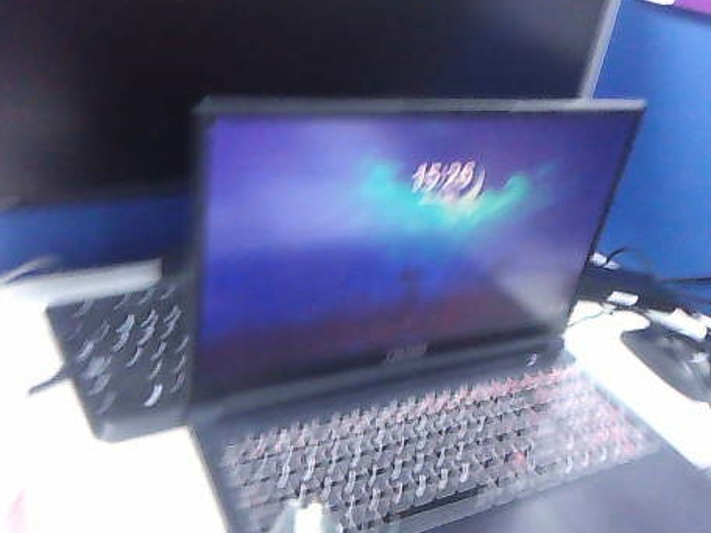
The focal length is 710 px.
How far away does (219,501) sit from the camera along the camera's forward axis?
45.9cm

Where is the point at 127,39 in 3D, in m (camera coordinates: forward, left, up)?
(0.491, 0.159, 0.158)

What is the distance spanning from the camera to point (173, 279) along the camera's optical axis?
2.148 feet

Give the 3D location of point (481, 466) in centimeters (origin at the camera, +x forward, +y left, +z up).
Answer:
(51.7, -9.1, -14.4)

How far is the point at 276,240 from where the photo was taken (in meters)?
0.466

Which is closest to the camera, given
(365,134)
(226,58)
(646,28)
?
(365,134)

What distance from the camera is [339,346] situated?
21.49 inches

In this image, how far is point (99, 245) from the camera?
720 millimetres

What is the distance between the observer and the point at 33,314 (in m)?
0.617

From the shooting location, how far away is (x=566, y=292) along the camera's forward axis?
64.3cm

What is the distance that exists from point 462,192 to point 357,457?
0.671ft

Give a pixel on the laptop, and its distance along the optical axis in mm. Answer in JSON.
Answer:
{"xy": [487, 479], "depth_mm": 509}

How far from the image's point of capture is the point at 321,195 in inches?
18.23

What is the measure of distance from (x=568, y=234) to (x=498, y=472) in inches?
8.27

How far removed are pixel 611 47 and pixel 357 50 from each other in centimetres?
52.6

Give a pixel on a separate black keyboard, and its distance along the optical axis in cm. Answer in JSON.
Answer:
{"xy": [120, 352], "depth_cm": 55.7}

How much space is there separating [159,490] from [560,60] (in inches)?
21.76

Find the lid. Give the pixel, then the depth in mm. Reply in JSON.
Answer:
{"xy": [409, 245], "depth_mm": 522}

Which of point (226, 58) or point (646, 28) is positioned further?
point (646, 28)

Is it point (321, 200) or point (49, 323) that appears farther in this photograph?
point (49, 323)
